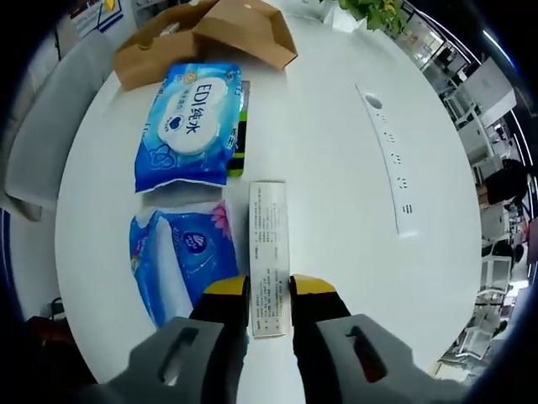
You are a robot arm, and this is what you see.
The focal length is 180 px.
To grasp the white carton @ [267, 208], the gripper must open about 2.6 cm.
